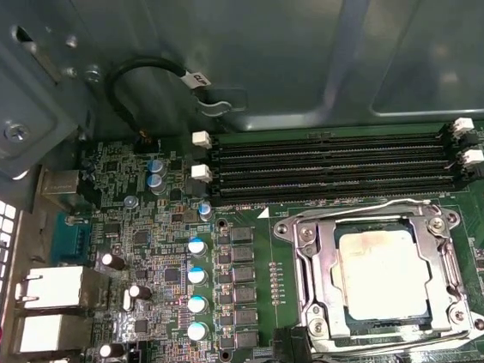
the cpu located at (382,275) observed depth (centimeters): 17.0
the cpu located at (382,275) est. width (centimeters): 4.9
